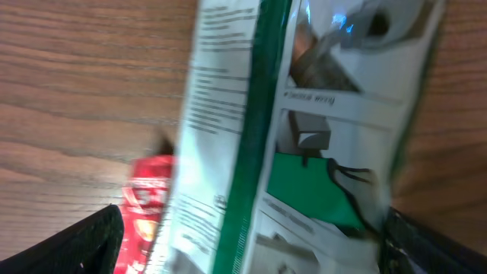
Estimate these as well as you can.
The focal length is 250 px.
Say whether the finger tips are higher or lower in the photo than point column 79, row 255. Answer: higher
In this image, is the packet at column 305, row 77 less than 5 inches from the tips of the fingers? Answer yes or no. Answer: yes
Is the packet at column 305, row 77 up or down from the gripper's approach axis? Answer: up
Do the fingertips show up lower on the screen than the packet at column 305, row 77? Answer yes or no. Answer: yes
